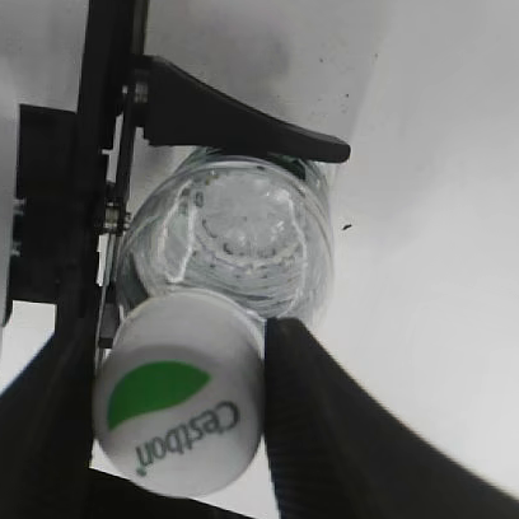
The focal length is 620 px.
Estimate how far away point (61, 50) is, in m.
0.26
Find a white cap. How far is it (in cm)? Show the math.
Pixel: (179, 412)
Edges: (178, 291), (178, 498)
Span in pixels = 498 − 291 = 207 px
Real span ≈ 3.7 cm
Depth = focal length × real span / span in pixels = 620 × 3.7 / 207 = 11.1 cm
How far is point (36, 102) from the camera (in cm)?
27.4
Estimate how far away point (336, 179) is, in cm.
26.0
